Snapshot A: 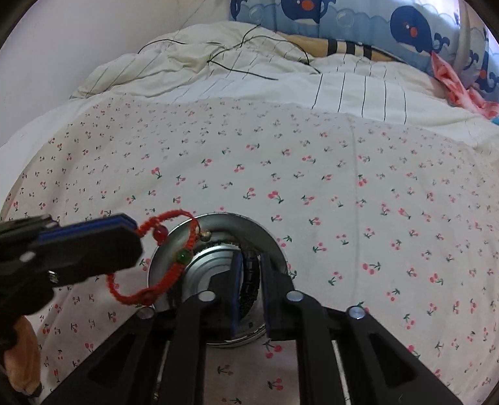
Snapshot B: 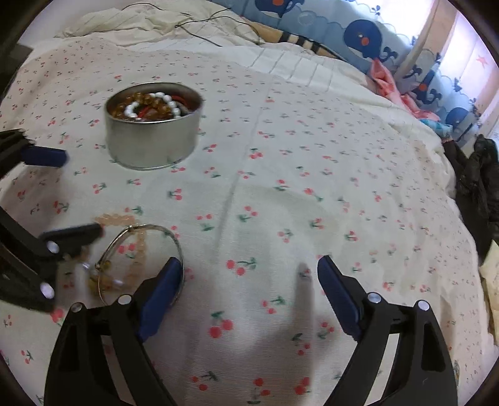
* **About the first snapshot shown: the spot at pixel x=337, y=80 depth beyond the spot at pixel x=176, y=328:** 33 centimetres.
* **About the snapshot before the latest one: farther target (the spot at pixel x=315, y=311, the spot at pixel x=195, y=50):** The spot at pixel x=195, y=50.
